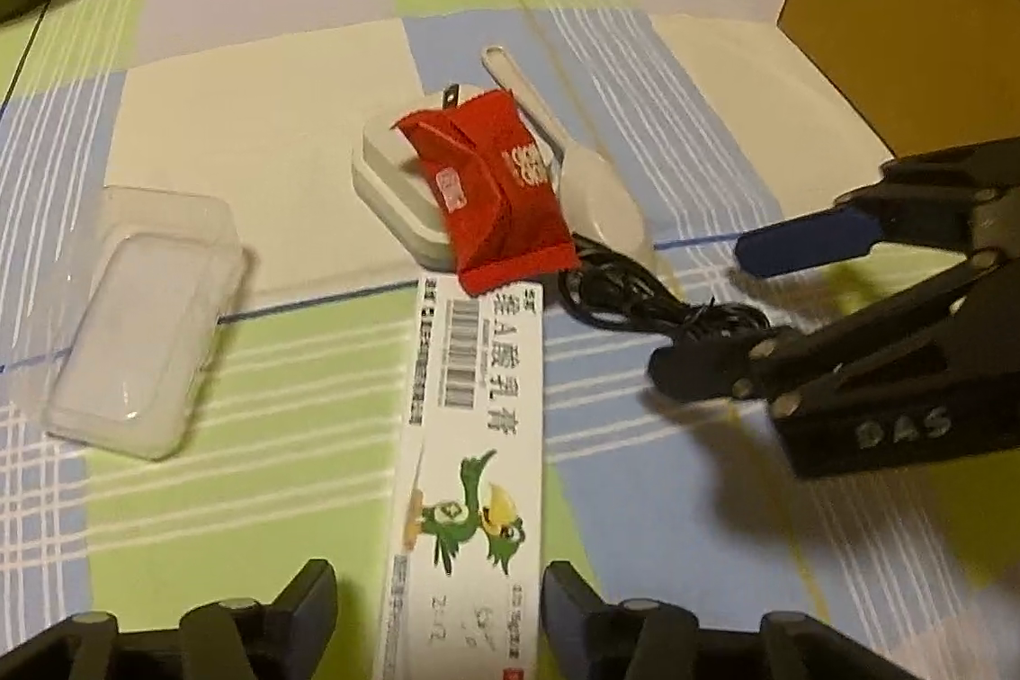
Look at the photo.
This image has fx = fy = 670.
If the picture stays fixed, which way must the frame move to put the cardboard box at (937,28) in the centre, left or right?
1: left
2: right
2

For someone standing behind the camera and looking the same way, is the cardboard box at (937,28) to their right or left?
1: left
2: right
2

